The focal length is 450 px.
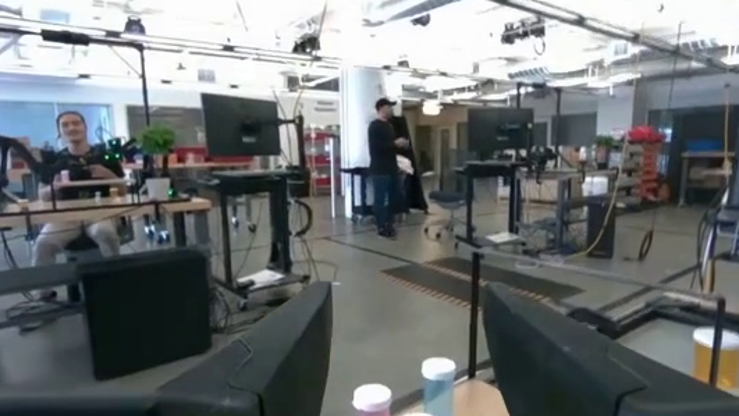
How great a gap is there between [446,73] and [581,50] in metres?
1.345

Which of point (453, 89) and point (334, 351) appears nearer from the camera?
point (334, 351)

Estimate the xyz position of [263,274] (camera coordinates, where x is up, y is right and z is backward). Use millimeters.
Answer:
(-454, -718, -3046)

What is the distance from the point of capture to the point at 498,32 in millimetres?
4587

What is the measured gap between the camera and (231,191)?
103.70 inches

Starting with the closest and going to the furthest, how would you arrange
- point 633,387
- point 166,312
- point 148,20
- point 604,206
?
point 633,387
point 166,312
point 604,206
point 148,20

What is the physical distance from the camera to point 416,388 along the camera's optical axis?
1.876 m

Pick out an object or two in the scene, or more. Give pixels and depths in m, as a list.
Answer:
- blue bottle (437, 394): 0.353 m

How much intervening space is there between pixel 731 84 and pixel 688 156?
0.882 meters

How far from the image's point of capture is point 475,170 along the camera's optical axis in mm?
3484

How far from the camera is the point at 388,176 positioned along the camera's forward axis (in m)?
4.114

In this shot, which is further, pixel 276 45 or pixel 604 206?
pixel 276 45

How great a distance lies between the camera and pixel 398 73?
461.0 centimetres

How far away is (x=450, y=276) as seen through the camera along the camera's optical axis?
321.0 cm

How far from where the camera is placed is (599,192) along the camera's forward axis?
338.8 centimetres

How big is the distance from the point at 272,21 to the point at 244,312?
9.396 ft

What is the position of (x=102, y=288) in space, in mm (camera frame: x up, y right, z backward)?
(-373, -1234, -2053)

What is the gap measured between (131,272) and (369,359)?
120.9cm
